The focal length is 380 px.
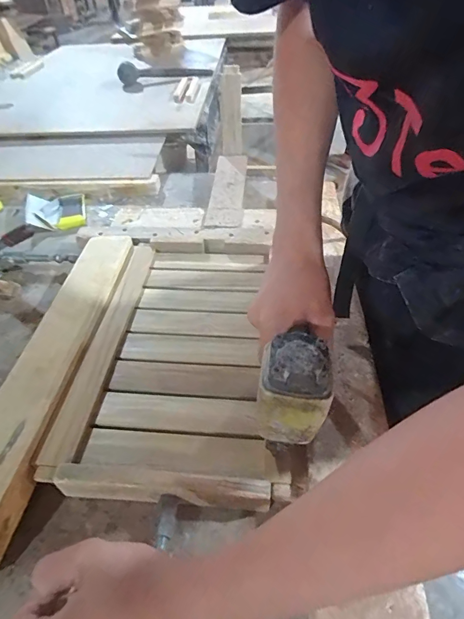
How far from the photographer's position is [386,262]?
1.342 feet

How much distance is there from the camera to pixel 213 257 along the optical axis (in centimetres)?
70.8

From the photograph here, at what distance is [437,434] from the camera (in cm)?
16.8

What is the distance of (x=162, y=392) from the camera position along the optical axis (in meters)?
0.504

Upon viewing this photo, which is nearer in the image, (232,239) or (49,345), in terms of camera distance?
(49,345)

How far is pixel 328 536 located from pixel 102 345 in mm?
435

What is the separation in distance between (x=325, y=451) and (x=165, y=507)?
0.177 metres

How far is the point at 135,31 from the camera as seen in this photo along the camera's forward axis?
1.772 metres

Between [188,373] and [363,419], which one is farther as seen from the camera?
[188,373]

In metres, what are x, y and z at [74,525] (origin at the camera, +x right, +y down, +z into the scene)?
(-0.170, 0.232, 0.411)

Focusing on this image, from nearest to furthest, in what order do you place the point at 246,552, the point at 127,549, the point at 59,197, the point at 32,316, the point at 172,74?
1. the point at 246,552
2. the point at 127,549
3. the point at 32,316
4. the point at 59,197
5. the point at 172,74

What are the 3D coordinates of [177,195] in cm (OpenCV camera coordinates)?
(-13.3, -28.0, 93.9)

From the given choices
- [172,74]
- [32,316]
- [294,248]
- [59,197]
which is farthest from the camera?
[172,74]

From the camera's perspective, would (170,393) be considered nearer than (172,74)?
Yes

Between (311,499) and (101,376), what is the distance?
1.250 feet

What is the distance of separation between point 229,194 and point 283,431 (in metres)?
0.610

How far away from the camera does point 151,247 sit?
0.717 metres

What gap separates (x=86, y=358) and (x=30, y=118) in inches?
46.33

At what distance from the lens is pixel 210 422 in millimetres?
465

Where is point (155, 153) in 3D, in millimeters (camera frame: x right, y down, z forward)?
(-199, -408, 998)

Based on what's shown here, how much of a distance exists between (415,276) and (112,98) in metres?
1.574

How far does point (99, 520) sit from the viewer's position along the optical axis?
1.355ft

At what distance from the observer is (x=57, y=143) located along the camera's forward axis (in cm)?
108.1
